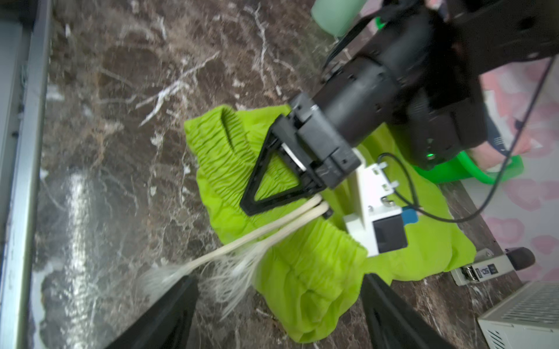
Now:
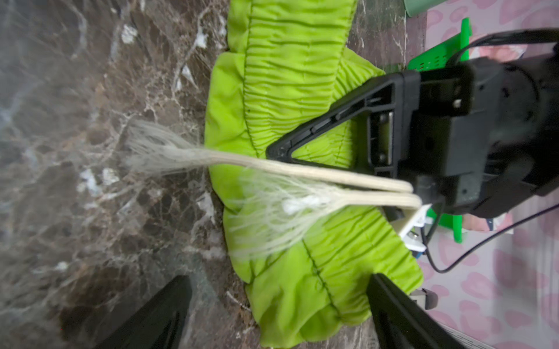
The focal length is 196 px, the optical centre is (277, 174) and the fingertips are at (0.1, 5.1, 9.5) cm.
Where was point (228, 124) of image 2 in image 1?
[213, 204]
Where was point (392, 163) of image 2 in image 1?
[306, 169]
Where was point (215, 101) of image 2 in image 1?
[203, 196]
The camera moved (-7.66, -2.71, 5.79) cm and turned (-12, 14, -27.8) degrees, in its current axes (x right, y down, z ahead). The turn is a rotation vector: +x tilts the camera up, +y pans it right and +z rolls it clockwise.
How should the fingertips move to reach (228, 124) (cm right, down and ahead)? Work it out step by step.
Match in image 1: (213, 204)
Lens distortion: small
With the camera's turn undone = (213, 204) rotated by (12, -14, 27.8) degrees = (158, 115)
Disparity in x = 158 - 228 = -70 px
Pixels from centre = 158 - 277 = -119 px
Depth = (focal length · move right - pixels from centre · move ahead) / disparity = (196 · (-7.66) - (-119) · 5.79) / (-70) = (-1501.36 - (-689.01)) / (-70) = -812.35 / (-70) = 11.6 cm
Right of the camera ≈ -2.9 cm
Down from the camera ≈ -2.8 cm
Offset = (right, down, depth) - fingertips = (-2.9, -2.8, 11.6) - (0.1, 5.1, 9.5) = (-3.0, -7.9, 2.1) cm
If I closed now, would that point be between the fingertips? no
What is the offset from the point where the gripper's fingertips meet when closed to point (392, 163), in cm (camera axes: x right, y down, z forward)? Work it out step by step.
Match in image 1: (306, 169)
Lens distortion: small
With the camera's turn undone = (306, 169) rotated by (12, -14, 27.8) degrees = (269, 132)
Disparity in x = 269 - 392 = -123 px
Pixels from centre = 269 - 277 = -8 px
Depth = (focal length · move right - pixels from centre · move ahead) / disparity = (196 · (-7.66) - (-8) · 5.79) / (-123) = (-1501.36 - (-46.32)) / (-123) = -1455.04 / (-123) = 11.8 cm
Right of the camera = (x - centre x) · depth / focal length = (392 - 277) · 11.8 / 196 = 6.9 cm
Down from the camera = (y - centre y) · depth / focal length = (163 - 174) · 11.8 / 196 = -0.7 cm
Offset = (right, down, depth) - fingertips = (6.9, -0.7, 11.8) - (0.1, 5.1, 9.5) = (6.8, -5.8, 2.3) cm
If I closed now, would that point be between the fingertips? no
